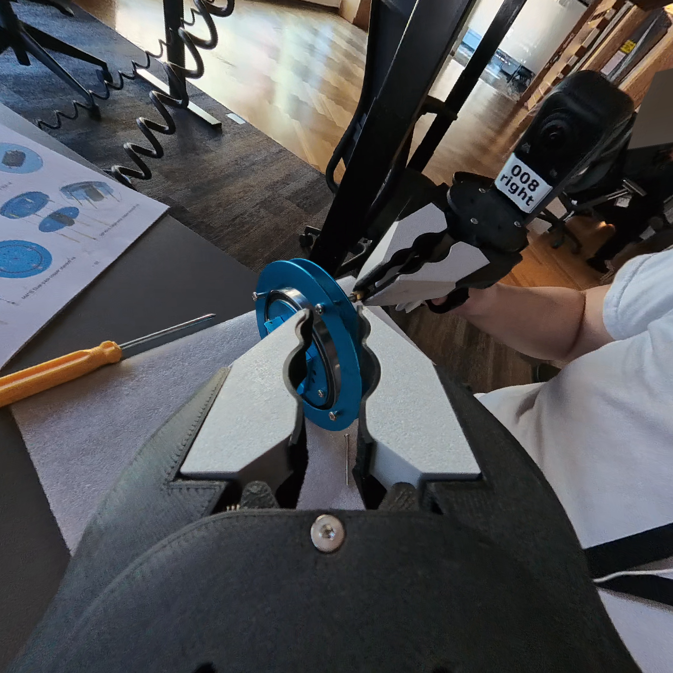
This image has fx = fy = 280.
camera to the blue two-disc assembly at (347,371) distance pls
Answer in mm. around 161 mm
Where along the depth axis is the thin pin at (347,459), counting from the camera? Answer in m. around 0.23 m
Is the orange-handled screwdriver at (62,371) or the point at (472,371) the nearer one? the orange-handled screwdriver at (62,371)
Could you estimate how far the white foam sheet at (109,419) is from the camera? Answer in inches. around 7 in
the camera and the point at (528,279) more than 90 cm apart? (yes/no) yes
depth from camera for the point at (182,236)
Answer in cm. around 29 cm
